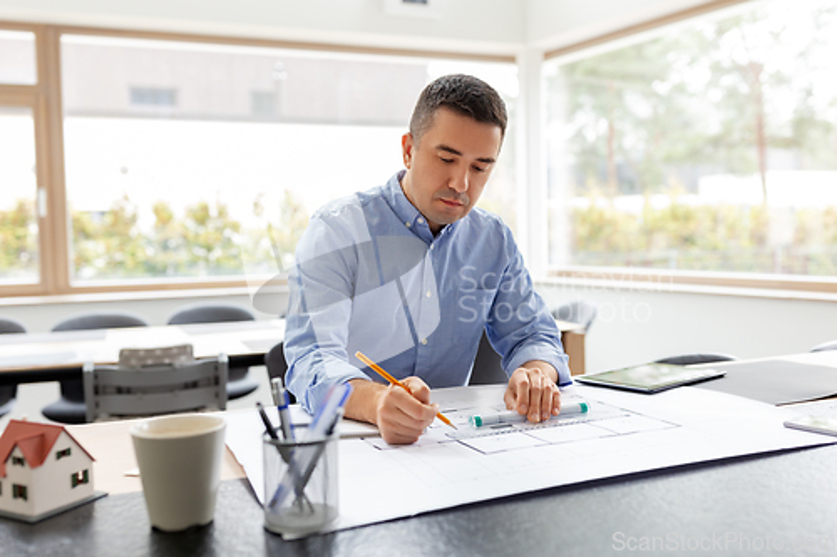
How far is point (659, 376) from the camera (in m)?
1.519
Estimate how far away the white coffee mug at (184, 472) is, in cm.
73.7
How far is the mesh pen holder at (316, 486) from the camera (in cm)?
73.8
